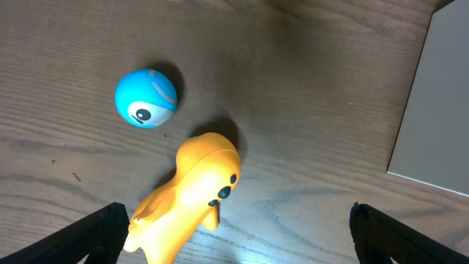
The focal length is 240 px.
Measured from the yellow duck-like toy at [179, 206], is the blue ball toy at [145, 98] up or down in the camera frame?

up

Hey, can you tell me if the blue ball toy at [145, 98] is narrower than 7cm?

Yes

